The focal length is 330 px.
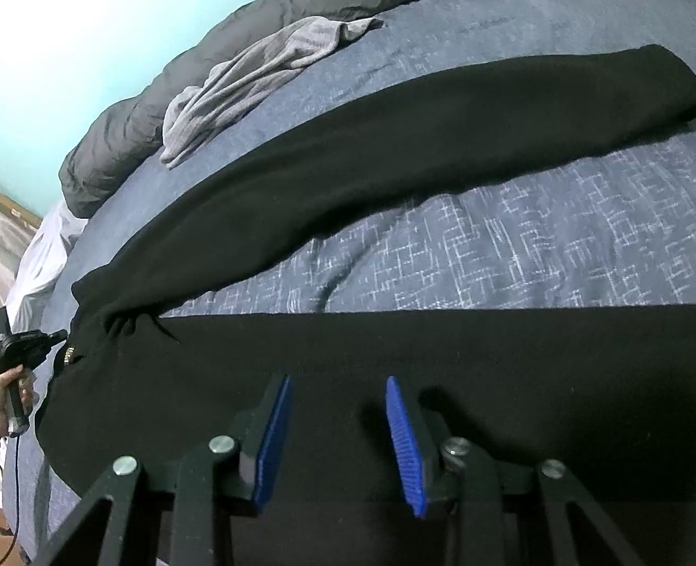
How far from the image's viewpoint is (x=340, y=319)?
7.18 inches

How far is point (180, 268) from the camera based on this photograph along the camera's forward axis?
0.290 meters

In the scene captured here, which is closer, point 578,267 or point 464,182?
point 578,267

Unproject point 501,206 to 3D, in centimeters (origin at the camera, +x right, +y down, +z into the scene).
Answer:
(9.6, -4.9, 18.6)

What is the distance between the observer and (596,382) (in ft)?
0.347

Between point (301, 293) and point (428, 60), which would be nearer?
point (301, 293)

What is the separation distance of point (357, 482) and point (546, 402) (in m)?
0.090

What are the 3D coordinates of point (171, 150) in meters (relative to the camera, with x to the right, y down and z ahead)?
(-0.359, -0.279, 0.570)

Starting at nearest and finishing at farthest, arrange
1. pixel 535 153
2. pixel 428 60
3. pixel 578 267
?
pixel 578 267
pixel 535 153
pixel 428 60

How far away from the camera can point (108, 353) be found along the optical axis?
295 millimetres

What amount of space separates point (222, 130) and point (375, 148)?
1.481 ft

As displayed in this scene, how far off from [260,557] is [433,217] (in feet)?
0.720

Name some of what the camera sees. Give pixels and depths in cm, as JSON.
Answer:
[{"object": "bed", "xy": [526, 253], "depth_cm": 16.3}]

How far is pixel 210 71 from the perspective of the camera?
0.596 m

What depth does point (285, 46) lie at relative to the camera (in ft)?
1.830

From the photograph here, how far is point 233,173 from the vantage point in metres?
0.355

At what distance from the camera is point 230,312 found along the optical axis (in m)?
0.250

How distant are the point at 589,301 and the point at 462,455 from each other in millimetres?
116
